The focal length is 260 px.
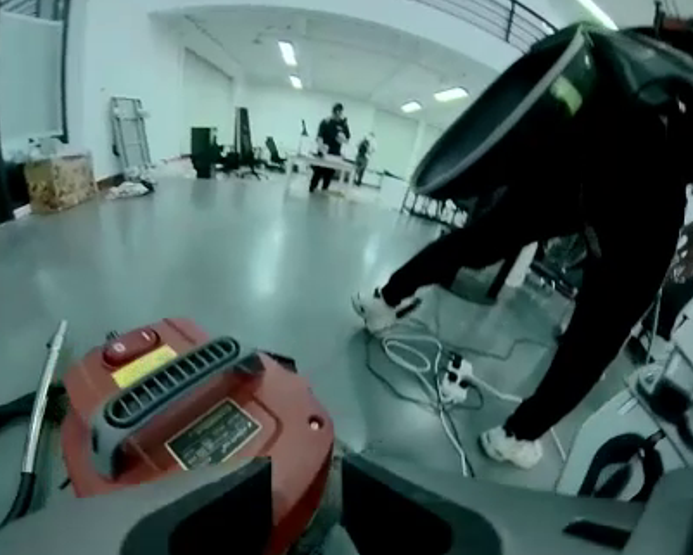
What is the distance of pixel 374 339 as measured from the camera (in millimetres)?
1023

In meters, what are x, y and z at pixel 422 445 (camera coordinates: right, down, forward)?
(0.231, 0.463, 0.637)

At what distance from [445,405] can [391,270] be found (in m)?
1.08

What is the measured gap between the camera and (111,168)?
2.30 metres

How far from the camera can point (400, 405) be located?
75.0 cm

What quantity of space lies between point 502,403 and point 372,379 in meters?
0.54

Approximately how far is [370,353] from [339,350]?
0.12 m

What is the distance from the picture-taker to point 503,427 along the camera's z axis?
0.69 metres

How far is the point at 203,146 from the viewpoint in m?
4.07

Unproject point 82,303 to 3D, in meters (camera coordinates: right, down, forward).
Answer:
(-1.062, 0.055, 0.738)

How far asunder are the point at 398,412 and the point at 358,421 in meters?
0.14

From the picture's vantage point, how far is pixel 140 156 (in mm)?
2674

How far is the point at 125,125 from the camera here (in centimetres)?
228.8

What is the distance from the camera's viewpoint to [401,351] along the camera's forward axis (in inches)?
39.01

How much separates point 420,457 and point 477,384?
17.65 inches

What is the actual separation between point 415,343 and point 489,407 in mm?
385

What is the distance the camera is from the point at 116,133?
219.7 centimetres

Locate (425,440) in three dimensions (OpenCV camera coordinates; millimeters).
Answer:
(245, 457, 655)
